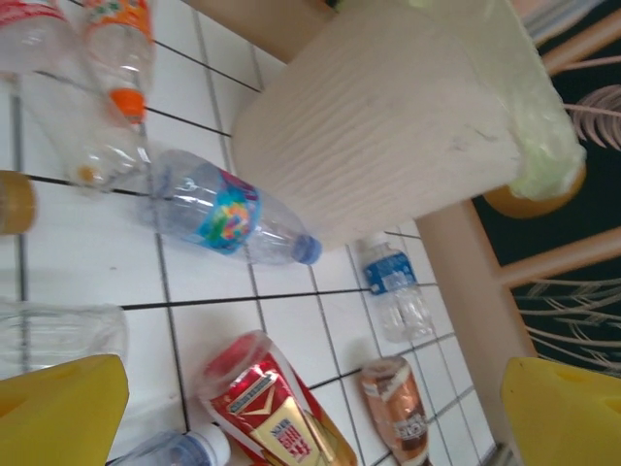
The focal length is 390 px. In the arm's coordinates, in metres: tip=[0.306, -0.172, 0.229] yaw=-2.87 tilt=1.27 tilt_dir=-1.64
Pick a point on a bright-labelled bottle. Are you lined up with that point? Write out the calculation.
Bright-labelled bottle: pixel (228, 209)
Where the gripper would land if it went straight down: (20, 458)
Error right in the image: about 0.058 m
Error up in the image: about 0.177 m
Image right, in the arm's axes = (cos(yaw), sin(yaw)) = (cos(-2.87), sin(-2.87)) = (-0.963, -0.268)
Image up, in the arm's axes = (-sin(yaw), cos(yaw)) = (0.268, -0.963)
Move = error right * image right + error up * image up = 0.058 * (-0.963, -0.268) + 0.177 * (0.268, -0.963) = (-0.008, -0.186) m
Target = tip + move = (0.306, -0.172) + (-0.008, -0.186) = (0.298, -0.358) m
Distance to move = sqrt((-0.008)^2 + (-0.186)^2) = 0.186 m
Lined up (within 0.02 m)? 0.186 >= 0.02, so no
